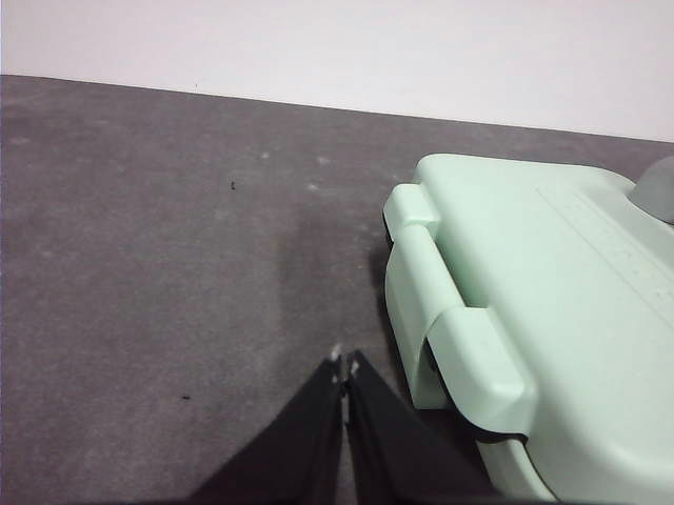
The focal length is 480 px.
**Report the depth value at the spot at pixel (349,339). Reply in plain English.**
From the lens, the spot at pixel (349,339) is about 29.9 centimeters away.

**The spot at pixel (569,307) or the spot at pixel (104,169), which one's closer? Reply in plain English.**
Between the spot at pixel (104,169) and the spot at pixel (569,307), the one closer to the camera is the spot at pixel (569,307).

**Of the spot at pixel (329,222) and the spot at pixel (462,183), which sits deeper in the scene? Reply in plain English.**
Of the spot at pixel (329,222) and the spot at pixel (462,183), the one with the larger depth is the spot at pixel (329,222).

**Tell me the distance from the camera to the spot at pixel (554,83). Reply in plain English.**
From the lens, the spot at pixel (554,83) is about 71.4 centimeters away.

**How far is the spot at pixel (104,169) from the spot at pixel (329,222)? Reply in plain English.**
The estimated distance from the spot at pixel (329,222) to the spot at pixel (104,169) is 20.8 centimeters.

